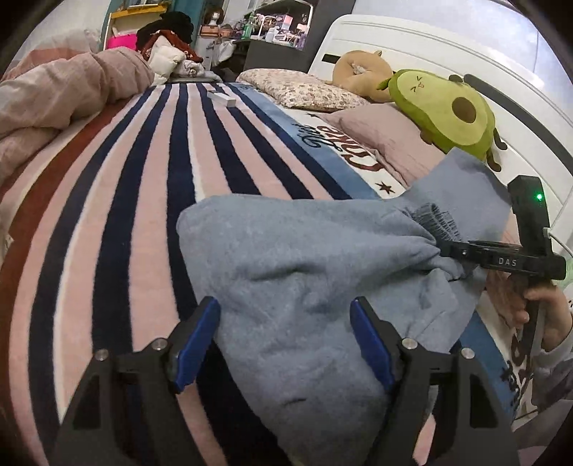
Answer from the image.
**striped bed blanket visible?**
yep

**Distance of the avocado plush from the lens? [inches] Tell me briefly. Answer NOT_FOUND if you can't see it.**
In this image, the depth of the avocado plush is roughly 15.6 inches.

